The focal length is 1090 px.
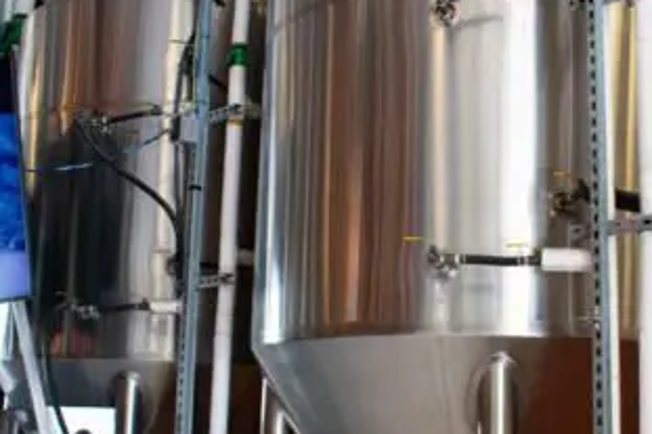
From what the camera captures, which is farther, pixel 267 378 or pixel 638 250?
pixel 267 378

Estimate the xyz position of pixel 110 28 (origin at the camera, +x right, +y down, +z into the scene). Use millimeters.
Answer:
(-762, -671, 4004)

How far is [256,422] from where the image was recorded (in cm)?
380

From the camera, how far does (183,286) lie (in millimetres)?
3423

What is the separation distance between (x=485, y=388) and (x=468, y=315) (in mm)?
165

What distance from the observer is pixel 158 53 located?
155 inches

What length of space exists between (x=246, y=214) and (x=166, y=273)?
0.33m

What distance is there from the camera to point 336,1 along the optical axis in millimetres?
2787

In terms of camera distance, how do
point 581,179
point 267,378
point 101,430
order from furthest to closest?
point 101,430 > point 267,378 > point 581,179

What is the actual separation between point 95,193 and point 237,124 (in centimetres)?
77

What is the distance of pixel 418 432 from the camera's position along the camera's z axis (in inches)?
97.9

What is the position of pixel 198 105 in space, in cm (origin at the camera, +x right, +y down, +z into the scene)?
(-38, -33, 333)

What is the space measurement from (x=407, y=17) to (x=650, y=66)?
0.60 metres

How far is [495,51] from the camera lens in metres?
2.47

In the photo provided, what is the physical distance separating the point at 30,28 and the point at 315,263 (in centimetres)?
215

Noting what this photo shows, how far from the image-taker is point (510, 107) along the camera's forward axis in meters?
2.44

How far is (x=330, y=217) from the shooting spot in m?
2.66

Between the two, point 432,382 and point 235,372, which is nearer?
point 432,382

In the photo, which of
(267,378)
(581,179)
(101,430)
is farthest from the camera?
(101,430)

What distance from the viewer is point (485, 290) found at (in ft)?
7.81

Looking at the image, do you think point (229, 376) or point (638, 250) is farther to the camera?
point (229, 376)

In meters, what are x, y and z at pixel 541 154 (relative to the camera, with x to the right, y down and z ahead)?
(0.49, -0.14, 2.42)

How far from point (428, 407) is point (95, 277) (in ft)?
5.73
